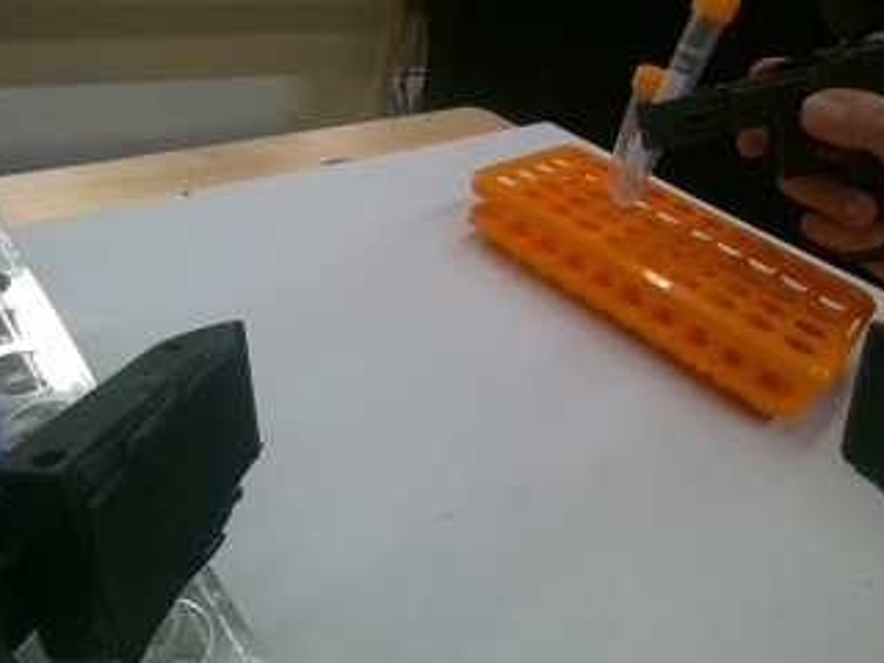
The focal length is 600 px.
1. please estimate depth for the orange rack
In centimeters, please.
36.0 cm
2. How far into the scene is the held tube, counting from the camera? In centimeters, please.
30.3 cm
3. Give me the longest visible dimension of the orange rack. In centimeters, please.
23.9 cm
